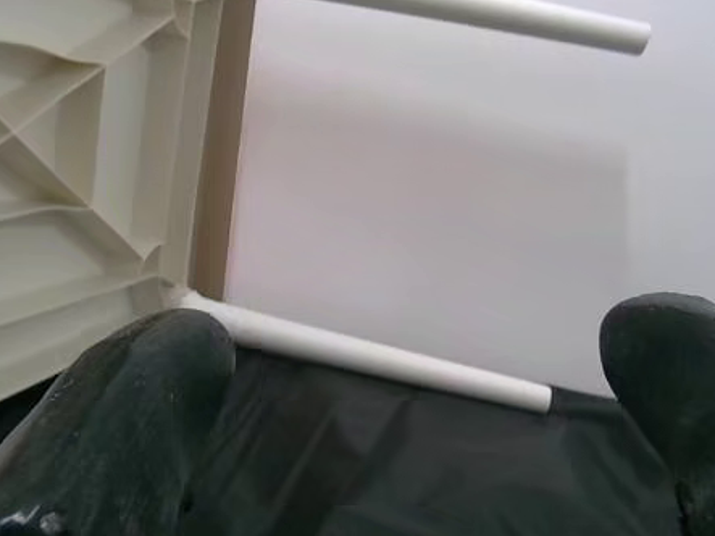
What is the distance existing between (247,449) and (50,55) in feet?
0.902

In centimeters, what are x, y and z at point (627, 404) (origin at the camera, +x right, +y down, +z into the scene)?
(4.0, 2.0, 9.7)

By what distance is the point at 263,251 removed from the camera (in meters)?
0.721

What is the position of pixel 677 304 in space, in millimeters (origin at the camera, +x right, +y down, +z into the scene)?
(43, 5, 88)

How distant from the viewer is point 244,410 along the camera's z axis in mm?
491

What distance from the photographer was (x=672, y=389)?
0.276 ft

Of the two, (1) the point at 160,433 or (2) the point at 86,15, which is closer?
(1) the point at 160,433

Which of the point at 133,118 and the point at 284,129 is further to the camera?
the point at 284,129

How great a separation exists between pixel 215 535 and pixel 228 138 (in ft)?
1.431

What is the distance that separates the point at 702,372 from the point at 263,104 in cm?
66.1

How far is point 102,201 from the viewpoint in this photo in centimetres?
48.5

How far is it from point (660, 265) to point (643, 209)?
0.057 m

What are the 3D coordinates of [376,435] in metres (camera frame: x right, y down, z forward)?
(0.014, 0.126, 0.495)

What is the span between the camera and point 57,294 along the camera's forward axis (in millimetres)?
465

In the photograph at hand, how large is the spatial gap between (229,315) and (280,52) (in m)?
0.283

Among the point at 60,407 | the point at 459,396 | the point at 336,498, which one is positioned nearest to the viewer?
the point at 60,407

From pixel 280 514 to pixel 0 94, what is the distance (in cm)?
28.2

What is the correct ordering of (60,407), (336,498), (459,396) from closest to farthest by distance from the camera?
(60,407), (336,498), (459,396)

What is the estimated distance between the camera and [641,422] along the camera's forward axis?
0.093 m

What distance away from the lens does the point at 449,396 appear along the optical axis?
1.958ft

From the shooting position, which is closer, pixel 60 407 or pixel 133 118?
pixel 60 407

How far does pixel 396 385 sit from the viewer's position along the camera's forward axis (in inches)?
23.56

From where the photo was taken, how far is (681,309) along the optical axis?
8.6 centimetres
